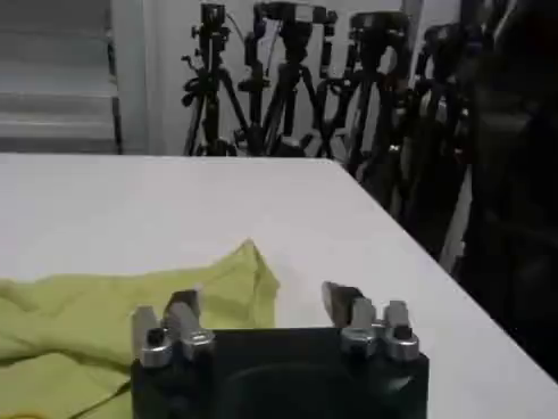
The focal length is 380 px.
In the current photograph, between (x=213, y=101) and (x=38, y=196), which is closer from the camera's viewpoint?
(x=38, y=196)

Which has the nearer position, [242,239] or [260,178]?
[242,239]

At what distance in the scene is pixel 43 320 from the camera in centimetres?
27.5

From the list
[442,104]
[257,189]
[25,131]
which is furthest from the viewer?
[442,104]

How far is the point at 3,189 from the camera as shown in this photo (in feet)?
1.583

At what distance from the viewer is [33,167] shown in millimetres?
562

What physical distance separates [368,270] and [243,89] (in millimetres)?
908

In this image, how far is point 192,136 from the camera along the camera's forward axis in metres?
1.395

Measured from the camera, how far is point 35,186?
503 mm

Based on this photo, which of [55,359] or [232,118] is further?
[232,118]

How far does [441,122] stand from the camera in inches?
51.31

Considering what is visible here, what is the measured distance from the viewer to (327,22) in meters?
1.249

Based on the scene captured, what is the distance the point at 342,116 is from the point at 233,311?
126.6cm

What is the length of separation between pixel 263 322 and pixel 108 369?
0.387ft

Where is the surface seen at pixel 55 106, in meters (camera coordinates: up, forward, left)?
(0.333, 1.179, 0.726)

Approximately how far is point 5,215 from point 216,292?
0.291 m

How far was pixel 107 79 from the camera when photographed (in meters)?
1.324

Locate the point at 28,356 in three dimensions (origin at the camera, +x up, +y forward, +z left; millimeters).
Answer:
(-102, 248, 174)

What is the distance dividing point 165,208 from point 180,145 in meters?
1.227

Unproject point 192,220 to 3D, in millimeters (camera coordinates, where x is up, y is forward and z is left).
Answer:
(-13, 453, 105)

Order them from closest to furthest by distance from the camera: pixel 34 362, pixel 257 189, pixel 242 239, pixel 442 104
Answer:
pixel 34 362, pixel 242 239, pixel 257 189, pixel 442 104

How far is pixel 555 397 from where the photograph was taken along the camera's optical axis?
26.3 centimetres

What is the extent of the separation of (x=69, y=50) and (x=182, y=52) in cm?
41.9
